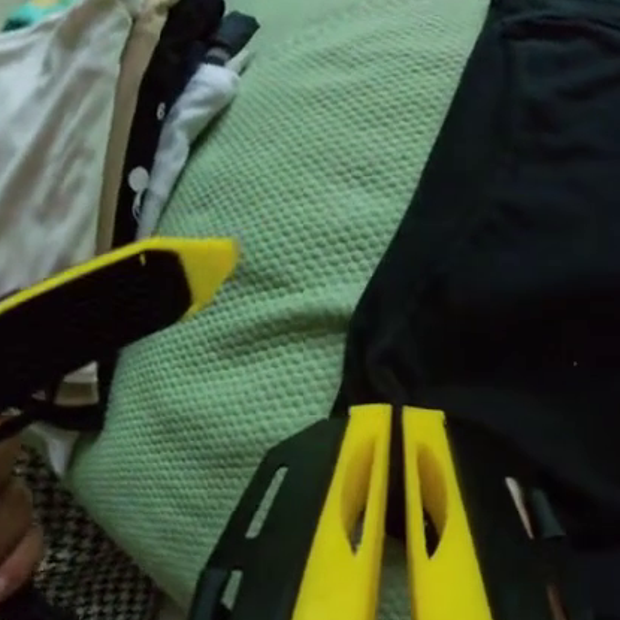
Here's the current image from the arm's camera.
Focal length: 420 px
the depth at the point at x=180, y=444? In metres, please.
0.277 m.
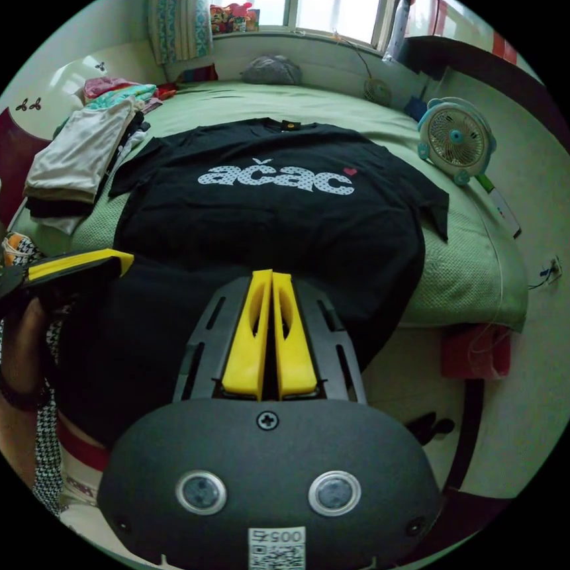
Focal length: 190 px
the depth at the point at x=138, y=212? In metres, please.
0.267 m.
